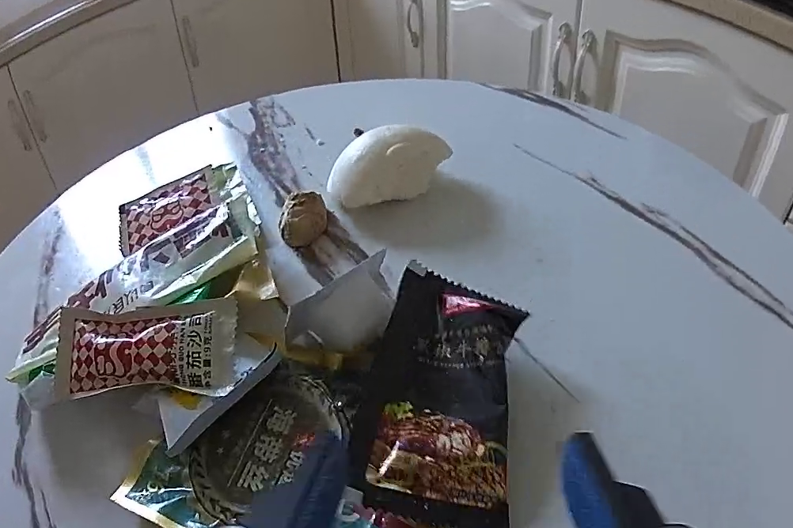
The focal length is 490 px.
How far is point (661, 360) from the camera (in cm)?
19.3
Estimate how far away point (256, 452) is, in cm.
15.9
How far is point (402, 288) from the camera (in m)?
0.184
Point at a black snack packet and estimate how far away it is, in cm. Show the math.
Position in the image: (430, 428)
Edge pixels: (366, 391), (507, 403)
Size in pixels = √((507 − 366)² + (403 − 391)²) = 142 px
Physical size ≈ 4.8 cm
Depth = focal length × physical size ÷ size in pixels = 490 × 4.8 ÷ 142 = 16.6 cm
